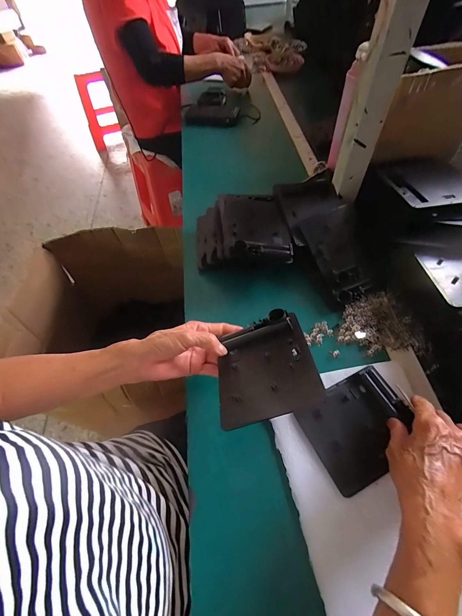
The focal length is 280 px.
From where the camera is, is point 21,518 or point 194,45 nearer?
point 21,518

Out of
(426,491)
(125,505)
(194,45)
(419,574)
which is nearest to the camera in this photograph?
(419,574)

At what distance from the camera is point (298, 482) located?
32.7cm

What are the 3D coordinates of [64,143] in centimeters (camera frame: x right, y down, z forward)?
(-132.6, -131.0, 221.3)

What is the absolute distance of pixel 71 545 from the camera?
0.20 m

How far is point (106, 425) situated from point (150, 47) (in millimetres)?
1067

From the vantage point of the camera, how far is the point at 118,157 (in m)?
2.07

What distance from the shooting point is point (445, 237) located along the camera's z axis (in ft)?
1.45

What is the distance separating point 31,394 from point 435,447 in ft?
1.40

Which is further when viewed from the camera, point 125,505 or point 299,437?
point 299,437

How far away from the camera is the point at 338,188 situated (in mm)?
536

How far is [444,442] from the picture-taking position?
0.863ft

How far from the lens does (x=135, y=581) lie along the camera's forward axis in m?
0.25

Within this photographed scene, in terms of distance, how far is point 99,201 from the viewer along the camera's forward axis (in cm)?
181.3

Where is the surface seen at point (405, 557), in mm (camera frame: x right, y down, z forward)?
(138, 197, 219)

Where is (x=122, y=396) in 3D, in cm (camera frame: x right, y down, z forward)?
(-23.9, 19.4, 61.2)

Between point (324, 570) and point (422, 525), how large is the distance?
128mm

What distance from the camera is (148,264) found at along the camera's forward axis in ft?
3.08

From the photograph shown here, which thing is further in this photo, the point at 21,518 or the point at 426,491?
the point at 426,491

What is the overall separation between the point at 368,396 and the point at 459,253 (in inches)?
10.78

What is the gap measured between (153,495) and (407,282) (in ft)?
1.62

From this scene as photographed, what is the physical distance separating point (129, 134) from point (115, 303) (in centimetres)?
78.7

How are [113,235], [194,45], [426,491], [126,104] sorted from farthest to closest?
[194,45] → [126,104] → [113,235] → [426,491]
